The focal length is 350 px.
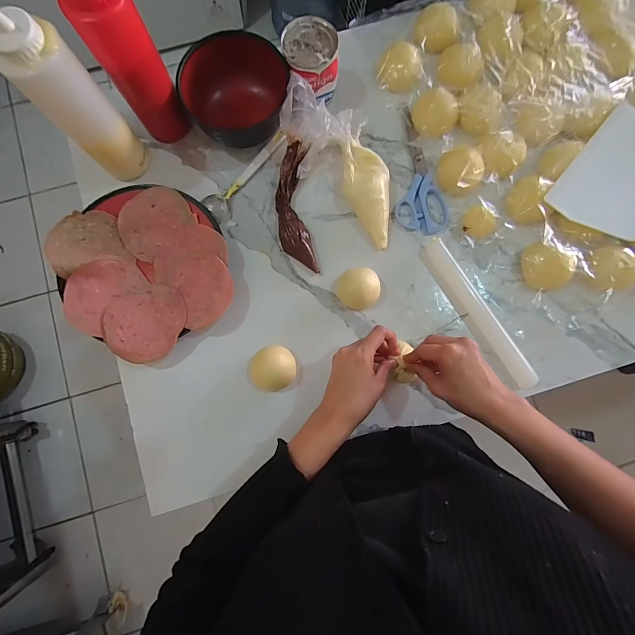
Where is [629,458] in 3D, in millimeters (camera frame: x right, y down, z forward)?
(1184, 535, 1320)

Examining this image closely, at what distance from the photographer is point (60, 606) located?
115.9cm

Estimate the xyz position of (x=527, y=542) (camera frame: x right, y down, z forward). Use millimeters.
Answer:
(121, 129, 200)

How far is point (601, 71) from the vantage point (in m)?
0.49

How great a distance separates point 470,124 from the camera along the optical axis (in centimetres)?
48.0

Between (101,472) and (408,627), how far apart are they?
1.44 m

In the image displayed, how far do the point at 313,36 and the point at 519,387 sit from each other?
0.53 m

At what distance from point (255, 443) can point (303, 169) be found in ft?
1.20

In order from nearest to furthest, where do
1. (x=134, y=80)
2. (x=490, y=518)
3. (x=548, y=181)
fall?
1. (x=490, y=518)
2. (x=134, y=80)
3. (x=548, y=181)

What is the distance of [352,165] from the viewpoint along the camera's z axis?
47.2 centimetres

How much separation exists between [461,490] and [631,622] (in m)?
0.10

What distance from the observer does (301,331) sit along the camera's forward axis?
0.47 meters

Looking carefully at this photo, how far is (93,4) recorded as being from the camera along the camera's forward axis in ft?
1.07

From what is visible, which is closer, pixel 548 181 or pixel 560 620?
pixel 560 620

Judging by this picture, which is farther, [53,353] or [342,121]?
[53,353]

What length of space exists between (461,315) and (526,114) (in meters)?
0.28

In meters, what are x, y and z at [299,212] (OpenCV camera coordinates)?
(-0.025, -0.151, 0.500)

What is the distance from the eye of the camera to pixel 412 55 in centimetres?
49.0

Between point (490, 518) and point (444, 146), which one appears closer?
point (490, 518)

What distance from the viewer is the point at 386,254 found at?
0.49m

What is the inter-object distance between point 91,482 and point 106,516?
128 mm

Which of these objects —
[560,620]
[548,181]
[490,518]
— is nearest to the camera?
[560,620]

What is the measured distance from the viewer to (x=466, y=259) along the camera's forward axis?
0.49 metres
